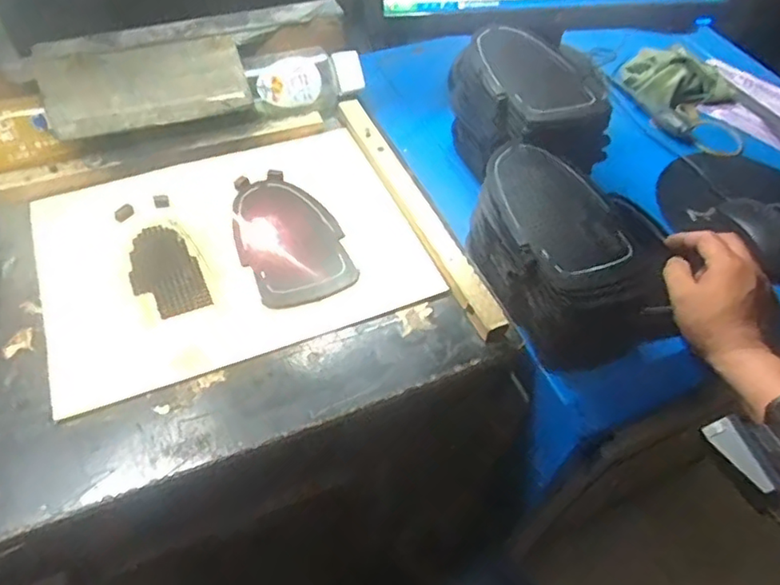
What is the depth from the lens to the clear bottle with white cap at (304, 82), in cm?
66.7
